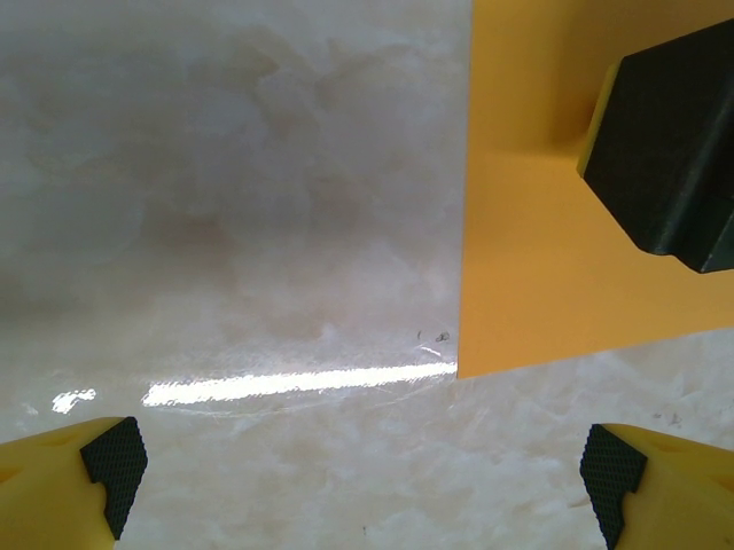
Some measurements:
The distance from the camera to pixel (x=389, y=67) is 13.9 centimetres.
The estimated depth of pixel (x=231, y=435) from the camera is 14.8 centimetres.
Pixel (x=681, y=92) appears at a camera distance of 11.4 centimetres.
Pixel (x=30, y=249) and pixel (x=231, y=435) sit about 8.0 centimetres from each other.
